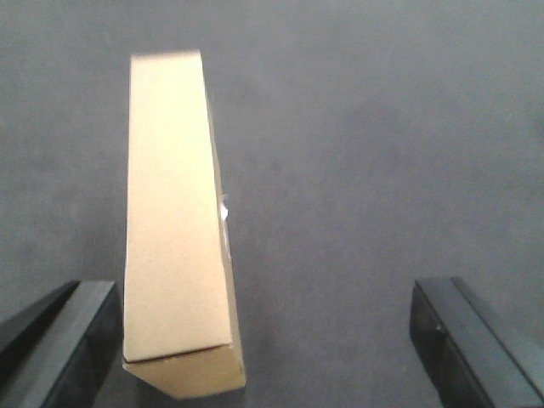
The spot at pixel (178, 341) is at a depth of 215mm.
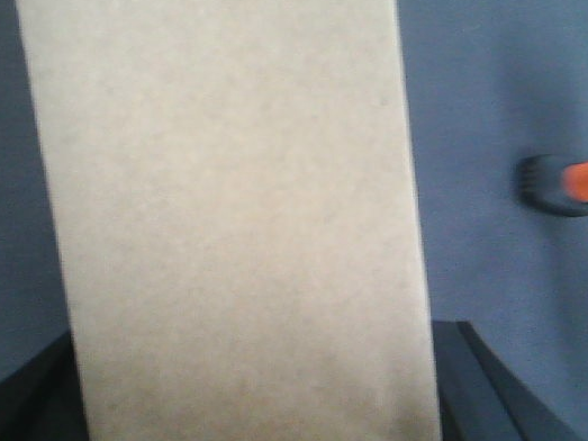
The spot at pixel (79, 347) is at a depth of 77mm.
